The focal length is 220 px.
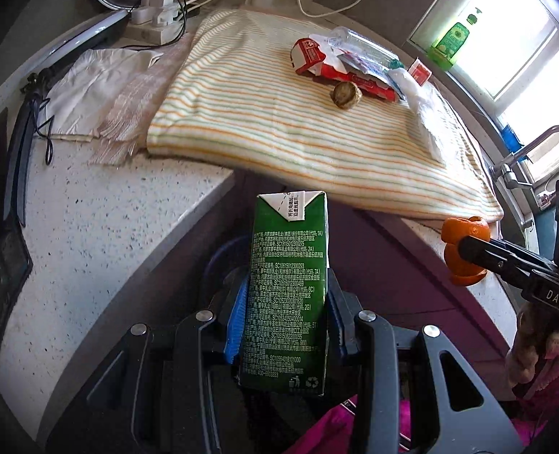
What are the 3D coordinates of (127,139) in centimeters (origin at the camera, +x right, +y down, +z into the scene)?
(-13.3, -7.5, 15.1)

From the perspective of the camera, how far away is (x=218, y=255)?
0.375 metres

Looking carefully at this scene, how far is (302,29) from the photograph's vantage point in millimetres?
315

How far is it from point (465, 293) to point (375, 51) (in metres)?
0.426

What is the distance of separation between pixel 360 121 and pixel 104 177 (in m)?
0.272

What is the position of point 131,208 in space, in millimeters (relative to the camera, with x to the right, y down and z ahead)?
(-113, -13, 143)

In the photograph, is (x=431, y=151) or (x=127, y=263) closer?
(x=127, y=263)

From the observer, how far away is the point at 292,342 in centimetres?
8.8

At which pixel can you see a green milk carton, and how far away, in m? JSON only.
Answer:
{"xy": [288, 278], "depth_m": 0.100}

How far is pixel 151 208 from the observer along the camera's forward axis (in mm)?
148

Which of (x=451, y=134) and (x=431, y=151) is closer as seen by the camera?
(x=431, y=151)

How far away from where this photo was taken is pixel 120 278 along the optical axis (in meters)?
0.126

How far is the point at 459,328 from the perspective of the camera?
0.289 metres

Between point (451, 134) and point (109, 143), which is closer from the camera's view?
point (109, 143)

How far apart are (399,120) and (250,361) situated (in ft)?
1.041

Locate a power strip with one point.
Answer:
(152, 22)

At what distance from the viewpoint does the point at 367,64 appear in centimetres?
22.6

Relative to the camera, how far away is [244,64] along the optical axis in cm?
21.6

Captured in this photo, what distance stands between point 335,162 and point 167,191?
0.149 meters

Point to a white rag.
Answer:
(91, 94)

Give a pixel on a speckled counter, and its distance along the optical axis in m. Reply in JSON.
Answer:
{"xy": [102, 250], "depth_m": 0.127}

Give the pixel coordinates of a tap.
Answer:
(517, 159)

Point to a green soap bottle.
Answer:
[451, 39]
